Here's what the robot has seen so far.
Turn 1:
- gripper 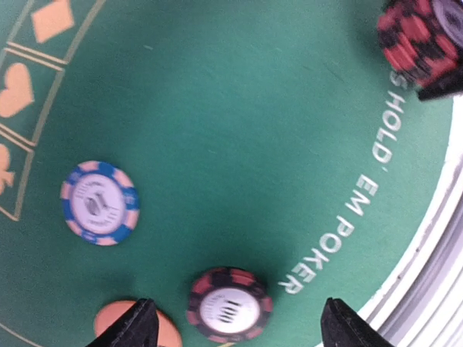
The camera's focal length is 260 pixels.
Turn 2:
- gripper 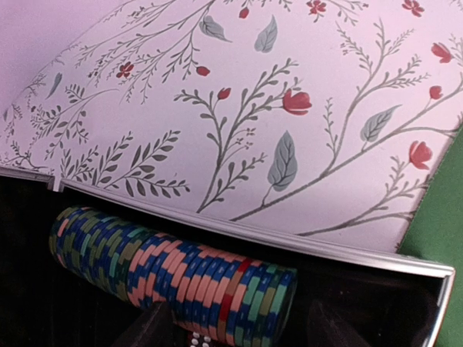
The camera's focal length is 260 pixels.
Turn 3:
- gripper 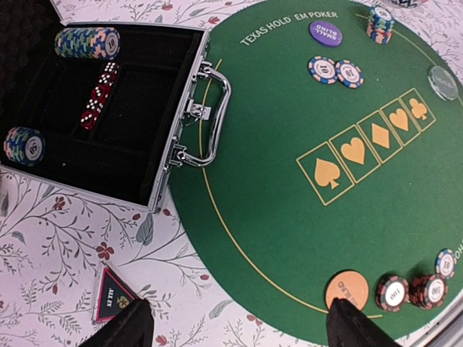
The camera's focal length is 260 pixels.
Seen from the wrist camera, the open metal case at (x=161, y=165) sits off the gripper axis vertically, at 0.5 cm up.
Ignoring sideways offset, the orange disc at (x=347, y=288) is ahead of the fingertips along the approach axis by 10.2 cm.
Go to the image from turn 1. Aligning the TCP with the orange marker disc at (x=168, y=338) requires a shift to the left.
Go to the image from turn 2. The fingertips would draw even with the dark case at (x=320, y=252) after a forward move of 1.0 cm.
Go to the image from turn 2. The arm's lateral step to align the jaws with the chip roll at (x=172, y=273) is 2.6 cm to the left.
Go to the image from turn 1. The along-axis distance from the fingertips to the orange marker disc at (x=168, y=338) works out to 0.9 cm.
